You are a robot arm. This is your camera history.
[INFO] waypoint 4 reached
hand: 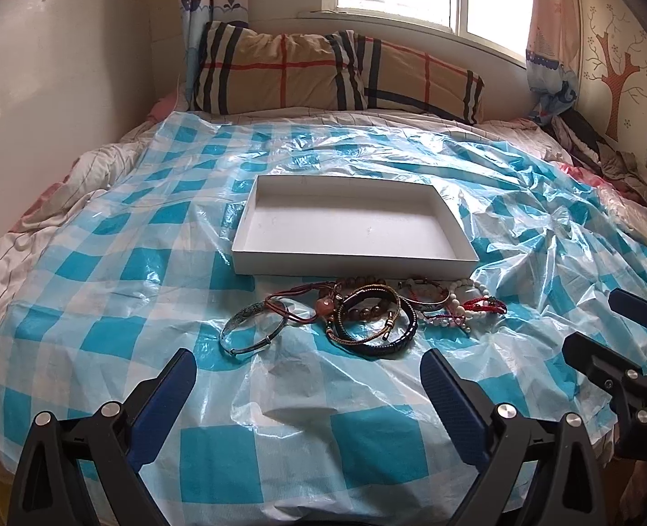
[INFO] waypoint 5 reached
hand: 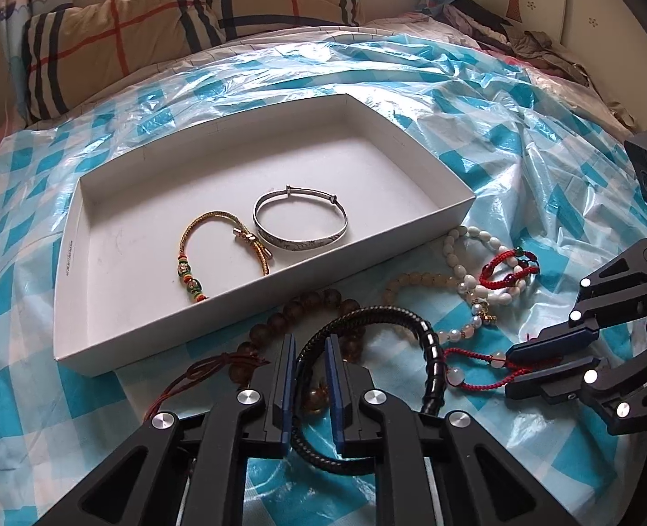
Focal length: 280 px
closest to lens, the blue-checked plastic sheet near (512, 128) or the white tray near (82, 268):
The white tray
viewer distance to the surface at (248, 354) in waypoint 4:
220 millimetres
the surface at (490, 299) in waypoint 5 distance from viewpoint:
155 millimetres
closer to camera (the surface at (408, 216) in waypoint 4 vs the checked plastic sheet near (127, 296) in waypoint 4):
The checked plastic sheet near (127, 296) in waypoint 4
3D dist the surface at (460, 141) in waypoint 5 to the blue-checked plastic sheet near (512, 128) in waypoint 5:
103 millimetres
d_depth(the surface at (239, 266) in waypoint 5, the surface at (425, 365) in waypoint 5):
37 millimetres
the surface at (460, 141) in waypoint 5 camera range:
249 millimetres
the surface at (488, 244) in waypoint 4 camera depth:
360 millimetres
